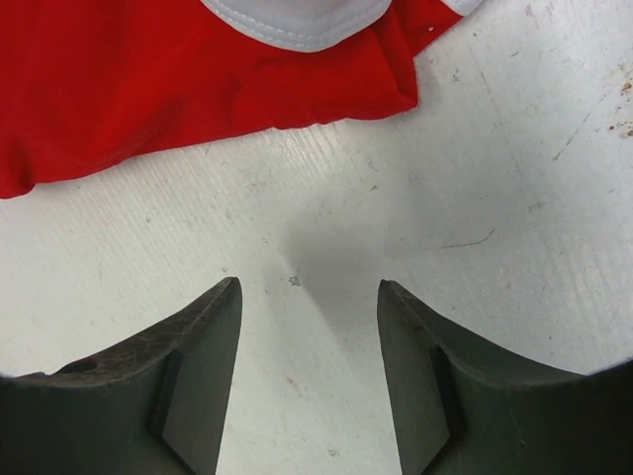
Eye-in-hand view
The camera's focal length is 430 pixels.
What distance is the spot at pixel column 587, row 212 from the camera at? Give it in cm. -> 13.7 cm
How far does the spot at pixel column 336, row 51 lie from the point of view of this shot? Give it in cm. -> 12.4 cm
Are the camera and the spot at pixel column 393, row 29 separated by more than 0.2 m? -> No
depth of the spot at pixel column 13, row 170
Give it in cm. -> 15.9 cm
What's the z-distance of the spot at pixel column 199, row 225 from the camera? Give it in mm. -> 180 mm
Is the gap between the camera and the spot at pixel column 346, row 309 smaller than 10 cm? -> No
